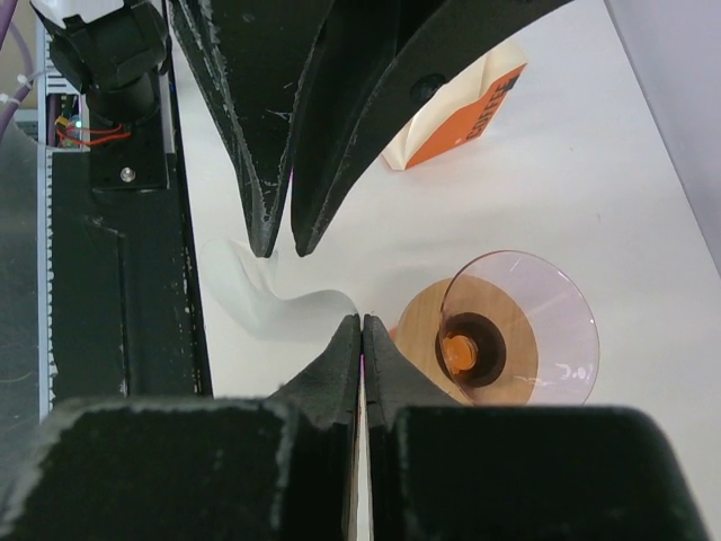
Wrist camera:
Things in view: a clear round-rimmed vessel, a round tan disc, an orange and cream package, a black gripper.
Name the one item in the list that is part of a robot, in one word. Gripper
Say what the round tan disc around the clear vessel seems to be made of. Light-coloured wood
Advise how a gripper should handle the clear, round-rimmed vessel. Grip it gently and keep it steady, since it could crack or tip over.
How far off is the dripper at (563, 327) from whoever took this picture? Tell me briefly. About 0.316 m from the camera.
